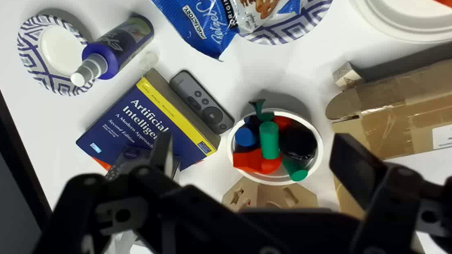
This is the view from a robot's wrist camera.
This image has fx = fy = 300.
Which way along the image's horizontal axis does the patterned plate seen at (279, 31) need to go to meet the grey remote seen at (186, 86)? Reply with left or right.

left

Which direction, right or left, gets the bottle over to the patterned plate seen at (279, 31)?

right

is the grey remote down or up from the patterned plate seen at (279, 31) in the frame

down

